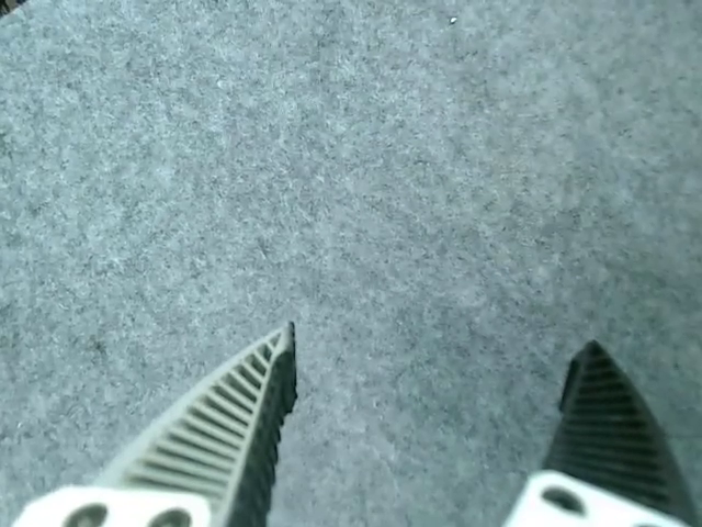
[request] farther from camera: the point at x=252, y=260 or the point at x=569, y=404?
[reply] the point at x=252, y=260
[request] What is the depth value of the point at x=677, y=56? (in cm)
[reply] 16.9 centimetres
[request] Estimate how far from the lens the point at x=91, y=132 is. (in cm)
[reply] 17.8 centimetres
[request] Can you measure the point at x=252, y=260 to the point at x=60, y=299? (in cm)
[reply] 7.1 centimetres
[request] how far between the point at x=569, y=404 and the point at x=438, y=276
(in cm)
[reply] 8.6 centimetres
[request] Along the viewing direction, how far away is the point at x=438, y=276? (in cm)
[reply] 17.5 centimetres
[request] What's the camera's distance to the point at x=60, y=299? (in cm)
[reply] 18.0 centimetres
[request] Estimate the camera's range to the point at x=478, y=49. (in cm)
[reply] 17.3 centimetres
